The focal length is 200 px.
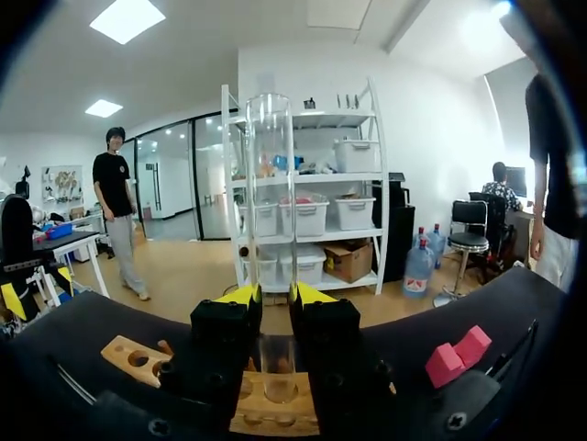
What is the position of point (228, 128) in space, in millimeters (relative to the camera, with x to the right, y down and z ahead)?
(-380, -617, 1271)

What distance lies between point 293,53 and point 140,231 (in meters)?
4.00

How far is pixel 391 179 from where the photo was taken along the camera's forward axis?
157.4 centimetres

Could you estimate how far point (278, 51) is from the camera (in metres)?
1.49

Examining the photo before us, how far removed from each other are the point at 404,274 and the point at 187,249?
3050 millimetres

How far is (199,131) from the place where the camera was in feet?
10.28

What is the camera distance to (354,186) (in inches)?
68.66

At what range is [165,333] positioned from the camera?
22.3 centimetres

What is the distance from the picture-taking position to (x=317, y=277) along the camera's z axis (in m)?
1.42

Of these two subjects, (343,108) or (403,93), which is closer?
(343,108)

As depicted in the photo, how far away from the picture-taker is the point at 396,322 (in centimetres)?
22.5

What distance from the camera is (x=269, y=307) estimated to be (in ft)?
0.31

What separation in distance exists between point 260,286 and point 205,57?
2.60m

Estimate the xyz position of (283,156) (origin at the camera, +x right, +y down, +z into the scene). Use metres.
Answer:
(0.001, -0.029, 0.095)

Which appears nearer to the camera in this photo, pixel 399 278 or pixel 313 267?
pixel 313 267

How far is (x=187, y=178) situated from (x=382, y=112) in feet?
11.14

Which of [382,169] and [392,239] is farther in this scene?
[392,239]

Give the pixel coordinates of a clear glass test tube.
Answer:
(271, 184)
